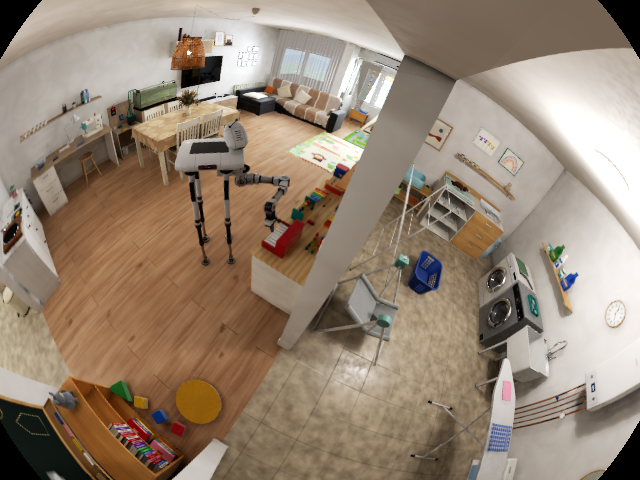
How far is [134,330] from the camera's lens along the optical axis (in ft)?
4.66

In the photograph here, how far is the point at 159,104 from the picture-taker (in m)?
2.80

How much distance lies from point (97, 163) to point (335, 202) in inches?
175.19

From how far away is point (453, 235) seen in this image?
353.3 centimetres

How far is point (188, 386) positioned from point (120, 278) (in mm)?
1365

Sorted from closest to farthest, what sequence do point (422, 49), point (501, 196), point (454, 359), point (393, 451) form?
point (422, 49)
point (393, 451)
point (454, 359)
point (501, 196)

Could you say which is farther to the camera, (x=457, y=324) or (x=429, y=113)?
(x=457, y=324)

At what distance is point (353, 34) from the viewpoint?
8.739 feet

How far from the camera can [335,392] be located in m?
1.65

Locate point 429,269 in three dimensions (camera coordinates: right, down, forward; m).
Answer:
(1.575, 0.424, 2.901)

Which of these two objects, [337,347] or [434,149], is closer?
[337,347]

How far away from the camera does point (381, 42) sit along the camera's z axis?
2537mm

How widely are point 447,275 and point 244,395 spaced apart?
3.16 meters

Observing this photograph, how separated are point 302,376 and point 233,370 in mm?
601

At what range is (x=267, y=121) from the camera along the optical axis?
495.2 centimetres

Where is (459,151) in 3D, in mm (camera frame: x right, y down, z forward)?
(2428, -1540, 3111)

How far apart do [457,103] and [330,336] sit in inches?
152.15

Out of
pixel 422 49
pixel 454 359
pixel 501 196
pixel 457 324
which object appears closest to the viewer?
pixel 422 49

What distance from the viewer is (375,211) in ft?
1.97

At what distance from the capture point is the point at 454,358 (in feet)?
6.95

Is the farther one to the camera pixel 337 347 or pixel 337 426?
pixel 337 347

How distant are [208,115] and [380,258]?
316.2 cm

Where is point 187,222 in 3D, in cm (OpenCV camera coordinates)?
(-162.8, -21.5, 238.2)
